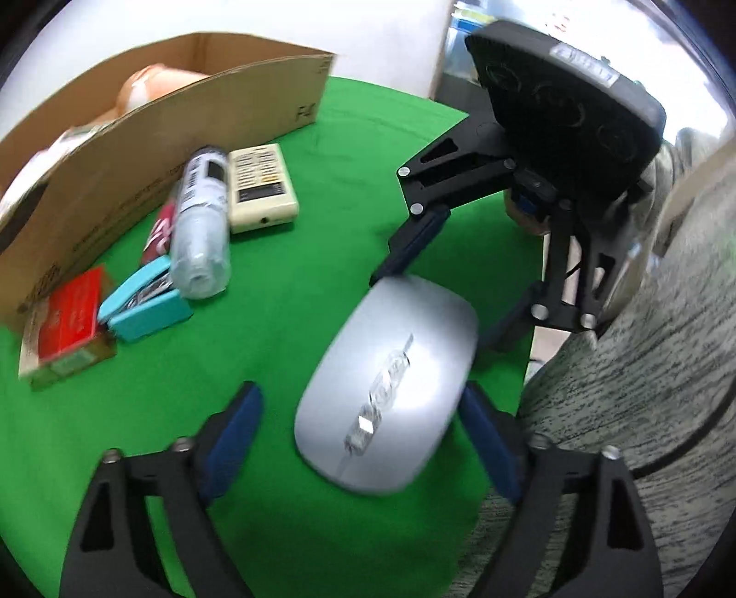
How far does the camera sit from point 289,425, in cm? Reply in plain English.
From the look of it, point 289,425 is 12.2 cm from the camera.
How much distance separates the camera from point 466,86, in cm? Reply in plain English.
From where the picture was taken, point 466,86 is about 174.0 cm away.
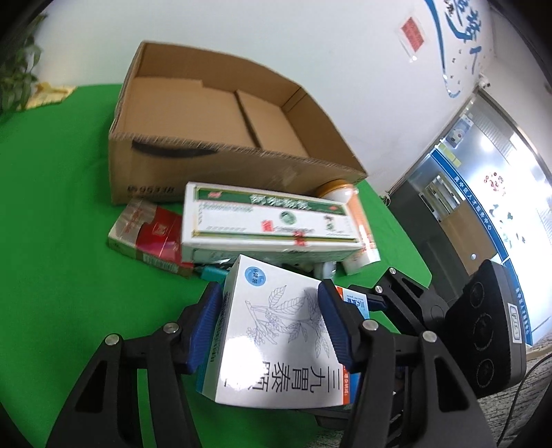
How far does the camera sit from point 398,105, in cm? Reply in plain English.
From the look of it, point 398,105 is 108.0 cm from the camera.
How much distance separates the camera from point 382,163, in cm? Reply in plain English.
From where the picture was taken, point 382,163 is about 167.3 cm away.
